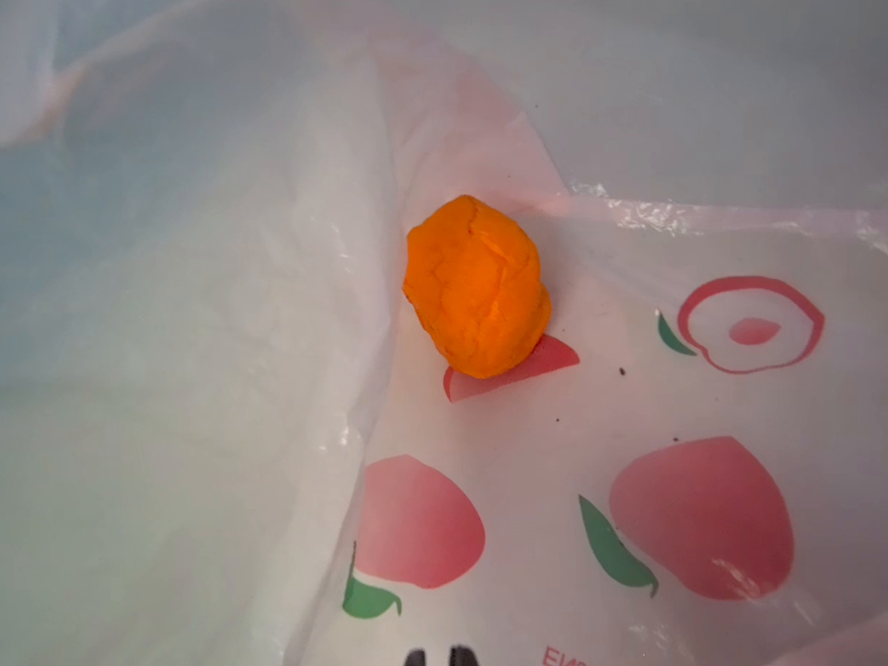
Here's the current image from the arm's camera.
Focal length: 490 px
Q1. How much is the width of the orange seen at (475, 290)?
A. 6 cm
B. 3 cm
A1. A. 6 cm

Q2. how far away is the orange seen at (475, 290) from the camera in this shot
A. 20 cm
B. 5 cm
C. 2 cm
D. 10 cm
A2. A. 20 cm

